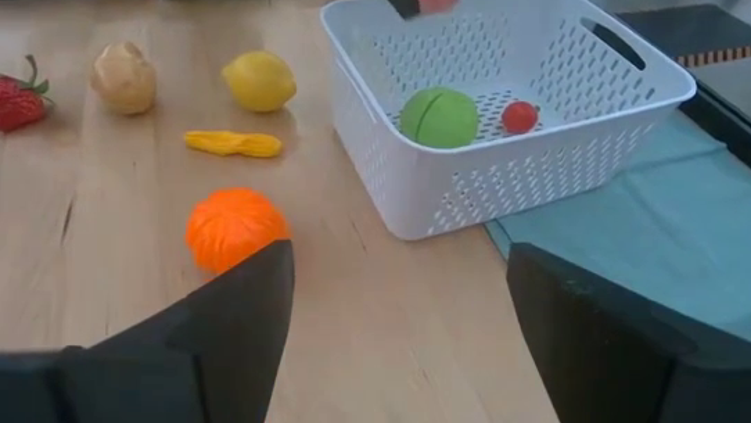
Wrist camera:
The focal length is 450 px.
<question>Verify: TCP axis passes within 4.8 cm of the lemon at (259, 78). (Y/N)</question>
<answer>N.</answer>
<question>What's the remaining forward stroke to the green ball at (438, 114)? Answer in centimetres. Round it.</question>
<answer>20 cm.</answer>
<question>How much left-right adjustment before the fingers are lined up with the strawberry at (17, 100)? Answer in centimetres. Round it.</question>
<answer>Left: 24 cm.</answer>
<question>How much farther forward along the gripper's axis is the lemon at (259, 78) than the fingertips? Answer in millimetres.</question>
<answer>231 mm.</answer>
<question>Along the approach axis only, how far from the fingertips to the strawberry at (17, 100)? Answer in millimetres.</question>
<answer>205 mm.</answer>
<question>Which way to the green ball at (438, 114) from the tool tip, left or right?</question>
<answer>Right.</answer>
